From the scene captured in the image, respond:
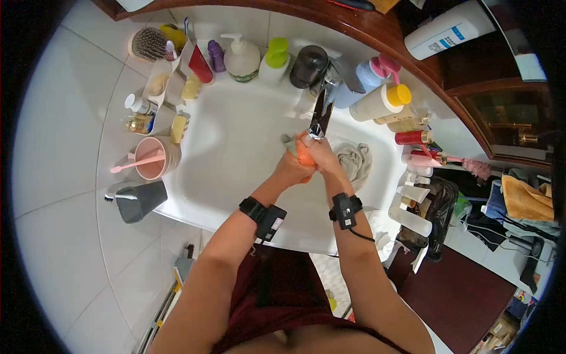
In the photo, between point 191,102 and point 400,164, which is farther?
point 400,164

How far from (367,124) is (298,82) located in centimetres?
24.1

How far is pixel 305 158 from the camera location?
1.372ft

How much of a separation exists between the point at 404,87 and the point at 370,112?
116mm

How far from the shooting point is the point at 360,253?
326 millimetres

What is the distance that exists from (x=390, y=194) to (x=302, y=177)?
0.309 metres

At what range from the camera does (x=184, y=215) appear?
0.456 m

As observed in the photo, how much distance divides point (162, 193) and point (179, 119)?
0.639 ft

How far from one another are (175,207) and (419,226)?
2.192 feet

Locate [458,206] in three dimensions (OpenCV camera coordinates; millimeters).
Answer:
(828, 124, 593)

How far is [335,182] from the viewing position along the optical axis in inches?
15.56

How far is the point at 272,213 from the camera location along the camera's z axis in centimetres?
33.7

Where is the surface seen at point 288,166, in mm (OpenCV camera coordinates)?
(-1, -33, 407)

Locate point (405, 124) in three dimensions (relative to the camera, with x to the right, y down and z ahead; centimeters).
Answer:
(31.3, -15.5, 40.1)

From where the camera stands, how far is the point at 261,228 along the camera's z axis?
0.337 m

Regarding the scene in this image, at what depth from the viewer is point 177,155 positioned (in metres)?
0.373

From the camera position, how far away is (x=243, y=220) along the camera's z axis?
13.42 inches

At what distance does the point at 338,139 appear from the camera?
23.35 inches

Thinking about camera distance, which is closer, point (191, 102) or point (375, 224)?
point (191, 102)

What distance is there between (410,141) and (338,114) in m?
0.226
